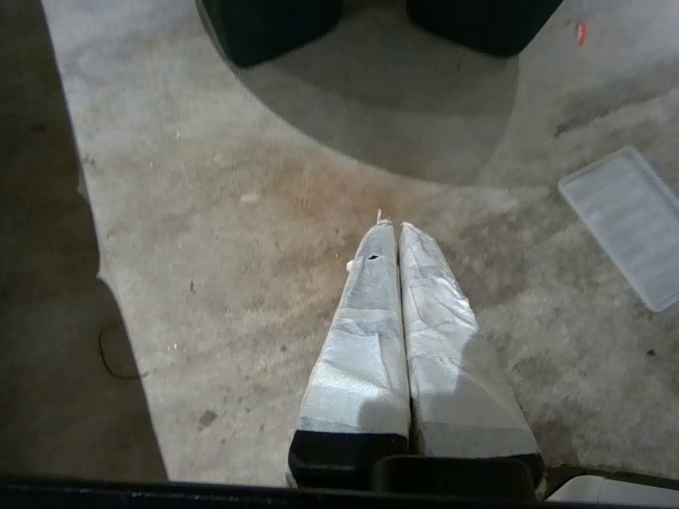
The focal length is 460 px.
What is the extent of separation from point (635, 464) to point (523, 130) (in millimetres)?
580

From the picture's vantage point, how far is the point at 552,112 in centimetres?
87.0

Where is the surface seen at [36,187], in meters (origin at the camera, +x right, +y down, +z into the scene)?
(-0.485, -0.107, 0.745)

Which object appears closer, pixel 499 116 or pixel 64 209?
pixel 64 209

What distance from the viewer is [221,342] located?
2.209ft

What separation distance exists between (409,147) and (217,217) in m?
0.35

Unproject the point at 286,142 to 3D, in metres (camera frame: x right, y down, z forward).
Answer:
(-0.092, -0.195, 0.807)

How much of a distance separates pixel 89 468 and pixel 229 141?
1.751 feet

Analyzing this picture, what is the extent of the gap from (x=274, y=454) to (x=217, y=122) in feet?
1.82

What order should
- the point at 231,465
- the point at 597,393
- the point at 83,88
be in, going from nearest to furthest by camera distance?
the point at 231,465, the point at 597,393, the point at 83,88

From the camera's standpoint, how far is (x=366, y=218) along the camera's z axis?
75.3 centimetres

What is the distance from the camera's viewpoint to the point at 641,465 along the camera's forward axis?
0.63m

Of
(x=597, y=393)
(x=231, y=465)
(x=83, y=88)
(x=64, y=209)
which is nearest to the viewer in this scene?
(x=231, y=465)

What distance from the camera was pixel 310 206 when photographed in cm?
76.4

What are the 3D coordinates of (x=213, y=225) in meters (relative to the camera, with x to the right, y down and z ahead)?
(-0.202, -0.046, 0.741)

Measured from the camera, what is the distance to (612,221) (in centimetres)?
78.7

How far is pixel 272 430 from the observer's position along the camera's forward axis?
2.079 feet

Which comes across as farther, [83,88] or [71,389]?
[83,88]

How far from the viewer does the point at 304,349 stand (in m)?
0.68

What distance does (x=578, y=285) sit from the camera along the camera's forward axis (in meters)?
0.74

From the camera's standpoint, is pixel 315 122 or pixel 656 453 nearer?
pixel 656 453

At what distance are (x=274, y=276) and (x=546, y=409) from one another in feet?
1.50

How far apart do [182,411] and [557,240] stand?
650 millimetres
